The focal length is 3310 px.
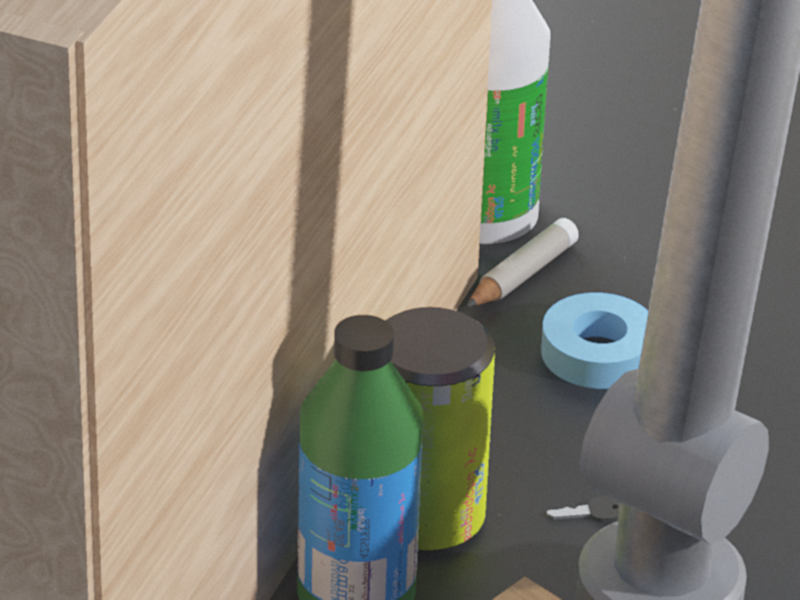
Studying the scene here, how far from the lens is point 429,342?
1733 mm

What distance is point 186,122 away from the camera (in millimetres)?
1460

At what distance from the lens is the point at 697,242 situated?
1.597 meters

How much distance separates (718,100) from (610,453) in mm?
207

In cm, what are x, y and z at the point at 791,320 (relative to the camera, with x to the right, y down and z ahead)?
(23.2, 1.2, 196.0)

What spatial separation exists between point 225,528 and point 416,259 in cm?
26.1

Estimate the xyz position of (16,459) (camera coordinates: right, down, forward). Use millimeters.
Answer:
(-170, 71, 1470)

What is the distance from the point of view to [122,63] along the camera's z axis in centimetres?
137.3

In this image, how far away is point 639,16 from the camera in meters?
2.226

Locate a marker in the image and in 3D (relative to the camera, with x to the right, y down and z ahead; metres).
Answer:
(525, 262), at (0.075, -0.022, 1.973)

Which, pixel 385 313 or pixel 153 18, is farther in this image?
pixel 385 313

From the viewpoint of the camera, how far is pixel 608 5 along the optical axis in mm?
2236

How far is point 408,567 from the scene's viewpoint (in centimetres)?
172.8

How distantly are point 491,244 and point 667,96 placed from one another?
0.205 meters

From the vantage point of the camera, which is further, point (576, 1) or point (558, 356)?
point (576, 1)

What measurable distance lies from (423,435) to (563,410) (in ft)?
0.573

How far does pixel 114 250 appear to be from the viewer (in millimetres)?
1417

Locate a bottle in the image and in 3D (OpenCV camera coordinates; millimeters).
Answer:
[359, 472], at (-20, 87, 1670)

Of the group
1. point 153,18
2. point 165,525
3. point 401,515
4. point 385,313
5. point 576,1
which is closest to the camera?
point 153,18
